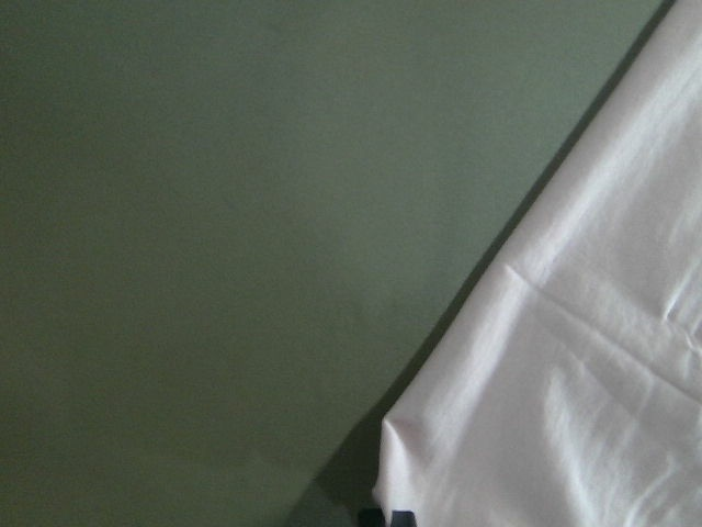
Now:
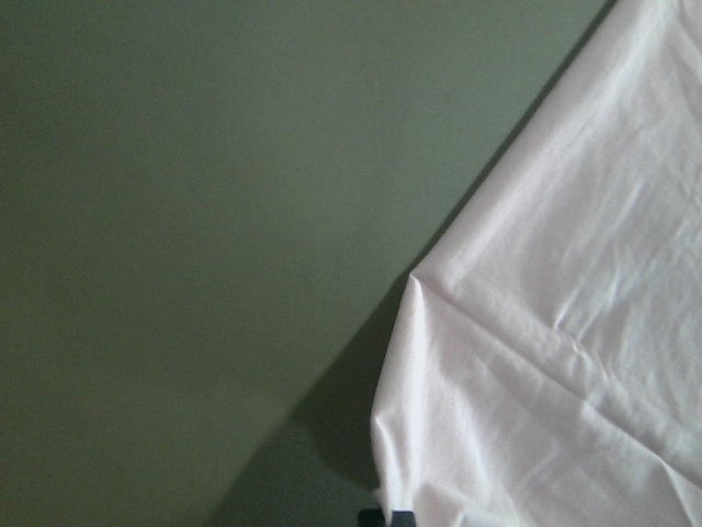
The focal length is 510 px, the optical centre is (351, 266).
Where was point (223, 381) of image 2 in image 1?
[254, 417]
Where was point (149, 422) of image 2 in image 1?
[169, 463]
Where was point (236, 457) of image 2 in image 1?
[267, 506]
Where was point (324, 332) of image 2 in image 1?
[370, 361]
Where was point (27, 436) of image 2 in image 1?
[31, 476]
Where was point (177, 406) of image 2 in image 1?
[200, 446]
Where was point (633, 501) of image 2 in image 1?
out of view
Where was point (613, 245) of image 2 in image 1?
out of view
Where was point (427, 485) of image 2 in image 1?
out of view
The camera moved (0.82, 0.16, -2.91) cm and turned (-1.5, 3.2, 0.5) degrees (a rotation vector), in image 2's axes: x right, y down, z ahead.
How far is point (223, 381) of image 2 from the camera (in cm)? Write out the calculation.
Same point in image 1: (254, 417)
Lens distortion: small
With the camera's turn undone = (254, 417) rotated by (1.5, -3.2, -0.5) degrees = (226, 405)
Shift in y = 405 - 381 = 24 px
Pixels from centre = 405 - 266 = 139 px
Depth = (focal length * move down - pixels from centre * move ahead) / shift = (510 * 0.16 - 139 * (-2.91)) / 24 = (81.6 - (-404.49)) / 24 = 486.09 / 24 = 20.3 cm
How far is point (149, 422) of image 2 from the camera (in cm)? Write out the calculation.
Same point in image 1: (169, 463)
Lens distortion: small
With the camera's turn undone = (169, 463) rotated by (1.5, -3.2, -0.5) degrees = (140, 454)
Shift in y = 454 - 422 = 32 px
Pixels from centre = 454 - 266 = 188 px
Depth = (focal length * move down - pixels from centre * move ahead) / shift = (510 * 0.16 - 188 * (-2.91)) / 32 = (81.6 - (-547.08)) / 32 = 628.68 / 32 = 19.6 cm
